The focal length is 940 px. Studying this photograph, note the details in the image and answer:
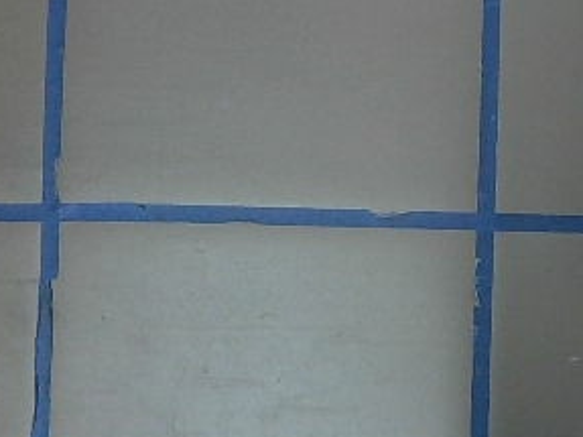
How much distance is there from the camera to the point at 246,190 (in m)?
0.53

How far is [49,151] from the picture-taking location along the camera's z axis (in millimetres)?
550

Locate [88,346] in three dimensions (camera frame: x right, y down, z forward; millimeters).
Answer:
(-110, 70, 547)

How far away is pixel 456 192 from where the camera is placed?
1.690 ft

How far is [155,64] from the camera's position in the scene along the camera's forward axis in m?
0.54

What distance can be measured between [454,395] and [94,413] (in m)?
0.20

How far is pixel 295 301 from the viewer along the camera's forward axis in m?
0.53

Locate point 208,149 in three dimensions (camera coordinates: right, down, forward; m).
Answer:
(-0.046, -0.039, 0.536)

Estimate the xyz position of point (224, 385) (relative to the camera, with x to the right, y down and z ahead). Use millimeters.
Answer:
(-36, 92, 536)

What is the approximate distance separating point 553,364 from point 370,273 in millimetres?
113

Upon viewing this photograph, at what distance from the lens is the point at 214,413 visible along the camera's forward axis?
53.7cm

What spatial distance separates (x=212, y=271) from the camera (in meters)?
0.54

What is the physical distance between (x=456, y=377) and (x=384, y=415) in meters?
0.04

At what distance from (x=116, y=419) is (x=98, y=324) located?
0.05 m

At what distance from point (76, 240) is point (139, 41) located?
11.6 centimetres

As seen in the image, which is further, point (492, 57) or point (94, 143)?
point (94, 143)

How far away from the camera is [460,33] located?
0.51 meters

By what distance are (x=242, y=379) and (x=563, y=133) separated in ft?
0.73

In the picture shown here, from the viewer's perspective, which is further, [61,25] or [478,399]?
[61,25]

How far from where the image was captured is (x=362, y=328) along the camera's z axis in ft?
1.72
